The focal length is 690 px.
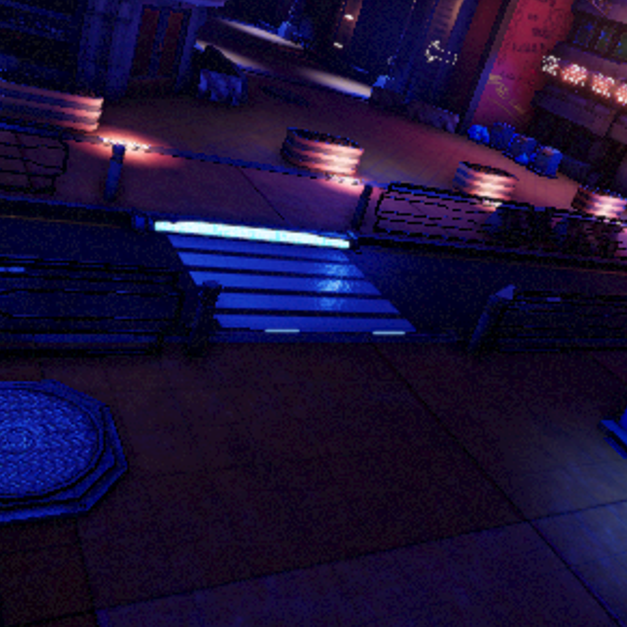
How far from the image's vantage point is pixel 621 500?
9237 millimetres

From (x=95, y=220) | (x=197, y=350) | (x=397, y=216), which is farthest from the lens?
(x=397, y=216)

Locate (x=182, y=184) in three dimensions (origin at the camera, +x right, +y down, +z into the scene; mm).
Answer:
(-2785, -2831, 14915)

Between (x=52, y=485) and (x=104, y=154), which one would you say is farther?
(x=104, y=154)

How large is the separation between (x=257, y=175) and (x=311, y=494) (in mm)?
10965

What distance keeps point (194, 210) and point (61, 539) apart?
860 centimetres

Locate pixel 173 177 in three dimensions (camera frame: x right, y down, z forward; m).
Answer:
(-3.01, -3.01, 15.11)

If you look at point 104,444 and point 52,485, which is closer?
point 52,485

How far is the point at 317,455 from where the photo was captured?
27.0 feet

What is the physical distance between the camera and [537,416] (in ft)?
34.7

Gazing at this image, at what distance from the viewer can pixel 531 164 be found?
99.4 feet

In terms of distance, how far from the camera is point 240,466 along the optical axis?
7693 millimetres

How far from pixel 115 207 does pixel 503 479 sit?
827 centimetres

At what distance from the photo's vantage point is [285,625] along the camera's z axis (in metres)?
6.12

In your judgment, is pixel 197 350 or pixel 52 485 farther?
pixel 197 350

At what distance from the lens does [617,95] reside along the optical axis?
94.6ft

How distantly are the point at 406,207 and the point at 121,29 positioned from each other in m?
8.97

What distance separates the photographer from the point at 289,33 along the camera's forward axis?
45130 mm

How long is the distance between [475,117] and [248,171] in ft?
62.4

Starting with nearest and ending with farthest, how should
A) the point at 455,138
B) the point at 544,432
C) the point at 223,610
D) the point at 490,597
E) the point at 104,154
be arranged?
the point at 223,610, the point at 490,597, the point at 544,432, the point at 104,154, the point at 455,138

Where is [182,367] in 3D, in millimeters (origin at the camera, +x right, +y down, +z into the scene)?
(-1647, 658, 8998)

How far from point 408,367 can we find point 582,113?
25220mm

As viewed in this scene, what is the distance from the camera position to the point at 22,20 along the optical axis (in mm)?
17632
